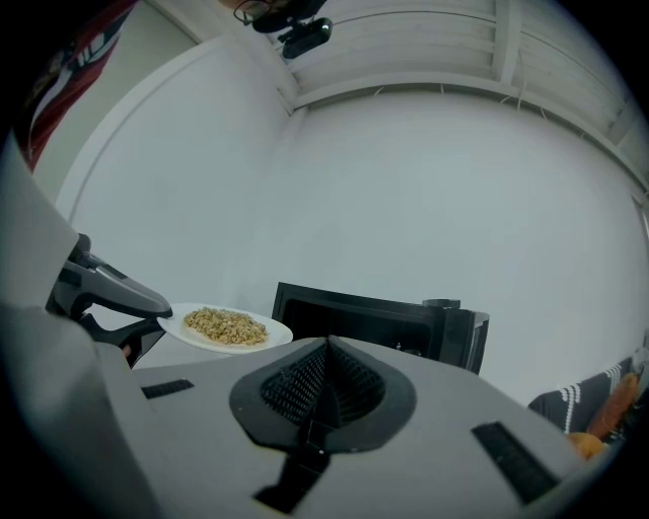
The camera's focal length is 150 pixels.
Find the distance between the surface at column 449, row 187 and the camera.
roughly 64.6 cm

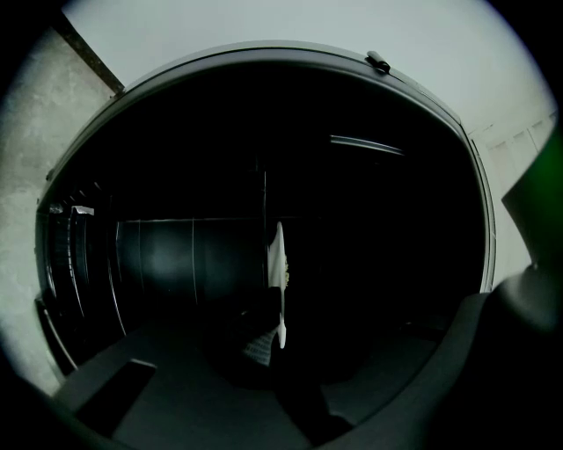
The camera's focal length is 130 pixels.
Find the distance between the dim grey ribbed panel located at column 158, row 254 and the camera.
roughly 32.2 cm

